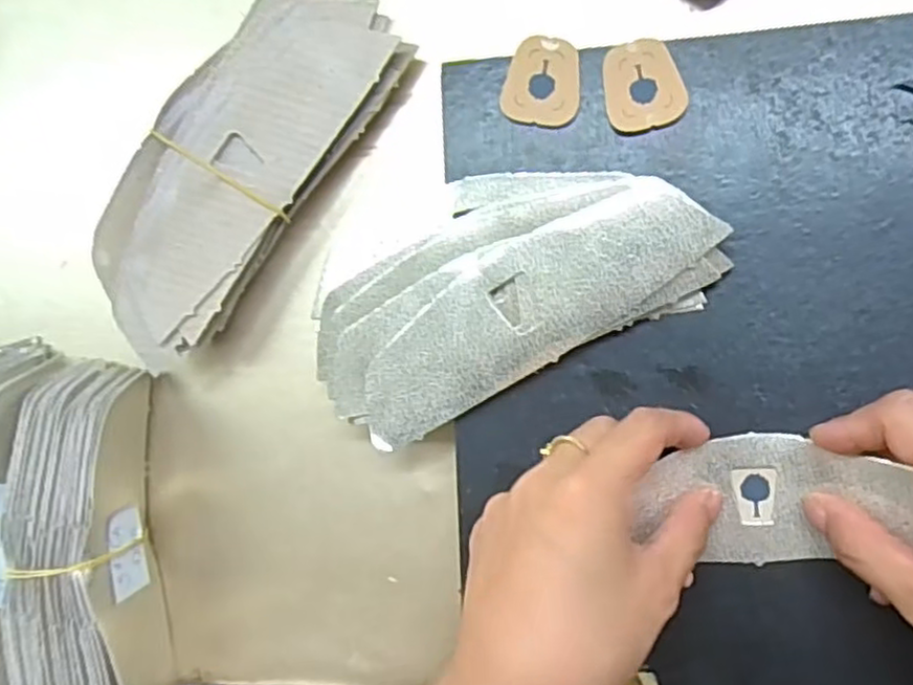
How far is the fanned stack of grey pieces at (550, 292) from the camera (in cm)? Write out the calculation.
Edge pixels: (334, 411), (727, 223)
Actual size ≈ 18.5 cm
Size in the image = √((727 - 334)² + (411 - 223)²) = 436 px
Focal length ≈ 740 px
Depth = focal length · actual size / size in the image = 740 · 18.5 / 436 = 31.4 cm
